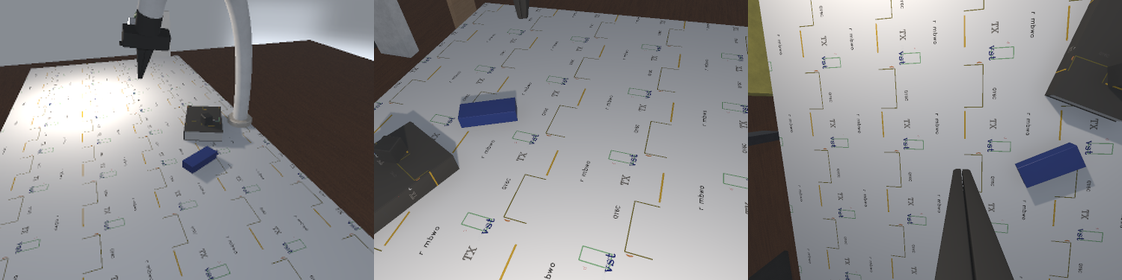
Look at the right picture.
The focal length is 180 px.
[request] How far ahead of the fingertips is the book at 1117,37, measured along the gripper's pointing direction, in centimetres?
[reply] The book at 1117,37 is 21.6 centimetres ahead.
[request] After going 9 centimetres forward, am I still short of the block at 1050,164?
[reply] yes
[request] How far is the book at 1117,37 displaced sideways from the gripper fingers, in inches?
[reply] Maybe 9.7 inches right.
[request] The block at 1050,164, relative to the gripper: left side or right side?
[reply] Looks like right.
